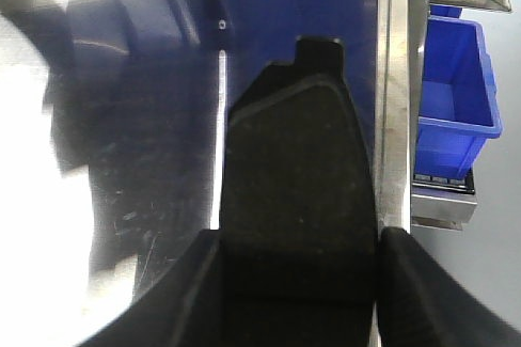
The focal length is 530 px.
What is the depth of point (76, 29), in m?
0.58
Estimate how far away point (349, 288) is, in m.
0.11
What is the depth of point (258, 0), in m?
0.59
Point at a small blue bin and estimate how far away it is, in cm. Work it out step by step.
Position in the image: (458, 109)
Edge pixels: (455, 178), (469, 22)
Span in pixels = √((469 - 455)² + (178 - 22)²) = 157 px
Real span ≈ 36.1 cm
Depth = focal length × real span / span in pixels = 530 × 36.1 / 157 = 121.9 cm
